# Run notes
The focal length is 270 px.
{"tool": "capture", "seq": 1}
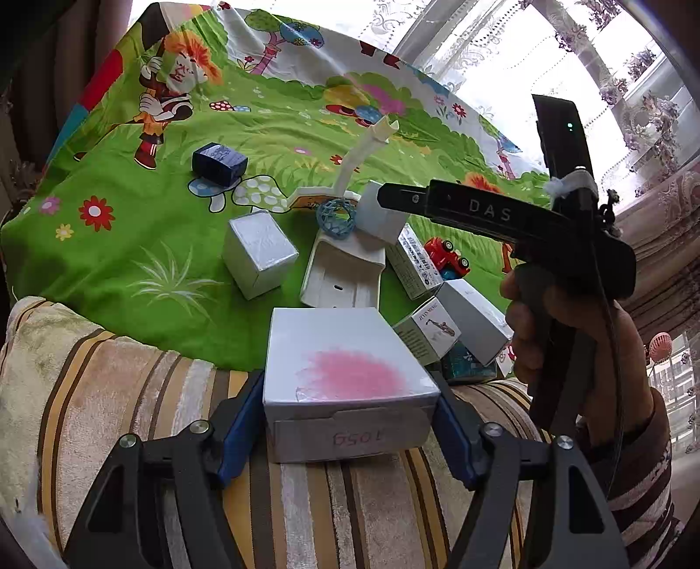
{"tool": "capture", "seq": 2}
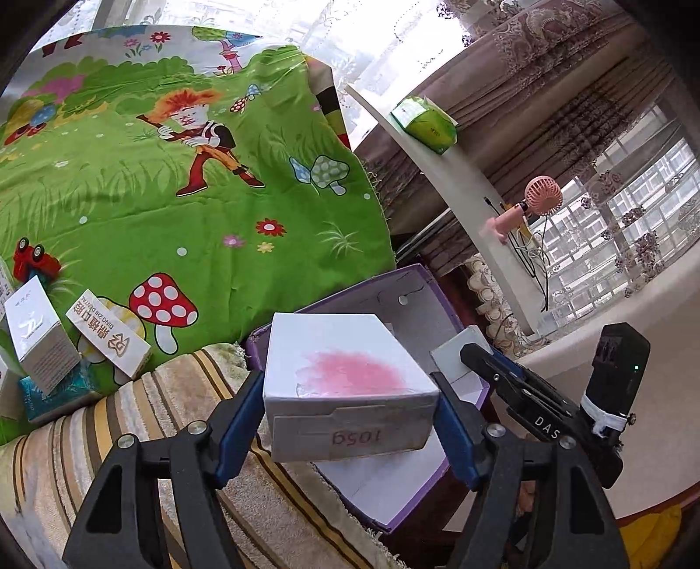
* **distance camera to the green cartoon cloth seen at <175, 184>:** 0.24 m
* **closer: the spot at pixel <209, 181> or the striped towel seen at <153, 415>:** The striped towel seen at <153, 415>
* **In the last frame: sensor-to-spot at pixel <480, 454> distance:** 0.06 m
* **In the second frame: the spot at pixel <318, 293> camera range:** 0.28 m
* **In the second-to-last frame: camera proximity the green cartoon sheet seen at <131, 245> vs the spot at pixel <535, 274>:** The spot at pixel <535, 274>
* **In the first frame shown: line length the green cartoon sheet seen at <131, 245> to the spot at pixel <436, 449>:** 0.24 m
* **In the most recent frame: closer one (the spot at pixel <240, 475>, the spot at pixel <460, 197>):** The spot at pixel <240, 475>
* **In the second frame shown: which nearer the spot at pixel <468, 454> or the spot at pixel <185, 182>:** The spot at pixel <468, 454>
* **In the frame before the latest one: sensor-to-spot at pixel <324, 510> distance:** 0.08 m
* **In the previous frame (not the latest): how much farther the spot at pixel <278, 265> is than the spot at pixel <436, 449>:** 0.04 m
